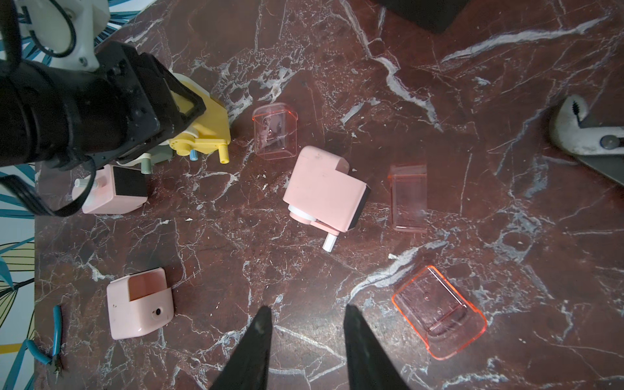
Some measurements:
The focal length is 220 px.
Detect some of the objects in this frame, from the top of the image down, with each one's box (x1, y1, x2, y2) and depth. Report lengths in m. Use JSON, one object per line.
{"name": "transparent pink plastic container", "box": [252, 103, 298, 160], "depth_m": 0.275}
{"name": "pink plastic device", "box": [283, 146, 370, 252], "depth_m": 0.221}
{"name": "pink plastic device", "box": [72, 164, 147, 214], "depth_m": 0.323}
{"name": "pink plastic housing", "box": [72, 164, 147, 214], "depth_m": 0.325}
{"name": "transparent pink plastic container", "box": [388, 165, 427, 233], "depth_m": 0.196}
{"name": "transparent pink plastic container", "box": [392, 266, 487, 360], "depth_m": 0.220}
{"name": "pink plastic device", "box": [107, 268, 174, 340], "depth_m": 0.301}
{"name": "blue-handled pliers", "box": [26, 305, 62, 378], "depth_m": 0.425}

